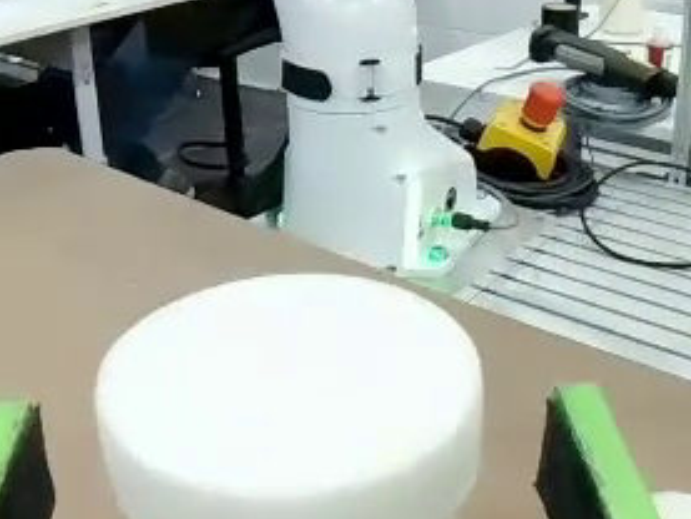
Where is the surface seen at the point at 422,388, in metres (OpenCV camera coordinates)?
(0.010, 0.017, 0.115)

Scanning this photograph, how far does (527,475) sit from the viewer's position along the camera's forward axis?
344 mm

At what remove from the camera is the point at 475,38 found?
3008 millimetres

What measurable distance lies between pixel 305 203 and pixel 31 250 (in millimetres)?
270

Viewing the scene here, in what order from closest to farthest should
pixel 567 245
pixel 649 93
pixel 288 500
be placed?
pixel 288 500 < pixel 567 245 < pixel 649 93

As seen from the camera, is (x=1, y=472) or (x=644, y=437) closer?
(x=1, y=472)

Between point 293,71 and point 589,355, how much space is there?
38.4cm

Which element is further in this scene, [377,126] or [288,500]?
[377,126]

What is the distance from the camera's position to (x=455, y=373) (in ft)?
0.388

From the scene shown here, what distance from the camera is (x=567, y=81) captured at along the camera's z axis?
1022 millimetres

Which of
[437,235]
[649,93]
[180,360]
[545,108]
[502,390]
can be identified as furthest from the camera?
[649,93]

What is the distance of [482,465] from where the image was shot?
0.350 metres

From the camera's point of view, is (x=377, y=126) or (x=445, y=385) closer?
(x=445, y=385)

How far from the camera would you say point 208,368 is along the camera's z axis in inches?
4.73

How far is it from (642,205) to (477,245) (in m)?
0.216

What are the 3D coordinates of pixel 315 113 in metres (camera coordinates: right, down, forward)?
(-0.023, -0.114, 0.704)

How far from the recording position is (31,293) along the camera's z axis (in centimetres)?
49.0

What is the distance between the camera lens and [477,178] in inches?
35.07

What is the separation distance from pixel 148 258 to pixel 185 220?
0.053 m

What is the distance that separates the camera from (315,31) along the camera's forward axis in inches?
26.70

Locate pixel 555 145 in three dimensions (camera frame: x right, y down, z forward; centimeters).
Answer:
(21.6, -11.3, 90.5)

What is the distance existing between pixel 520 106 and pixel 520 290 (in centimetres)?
27.8
